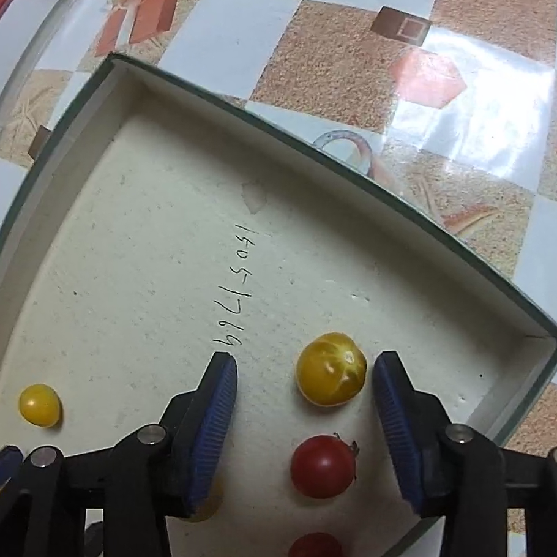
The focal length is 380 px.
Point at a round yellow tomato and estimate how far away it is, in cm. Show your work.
Location: (332, 370)
Endpoints: (300, 392), (360, 350)
Size in the image = sqrt((360 - 300)^2 + (392 - 350)^2) = 73 px
Actual size: about 2.3 cm
Distance = focal length * actual size / size in the image = 380 * 2.3 / 73 = 12.0 cm
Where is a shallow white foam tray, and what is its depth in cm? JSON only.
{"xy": [142, 241], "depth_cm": 15.3}
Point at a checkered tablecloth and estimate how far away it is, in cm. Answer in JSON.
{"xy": [489, 113], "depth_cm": 13.3}
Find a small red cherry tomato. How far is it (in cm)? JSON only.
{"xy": [323, 466], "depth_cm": 11.0}
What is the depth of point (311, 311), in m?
0.136
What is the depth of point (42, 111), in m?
0.179
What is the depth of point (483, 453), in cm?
6.8
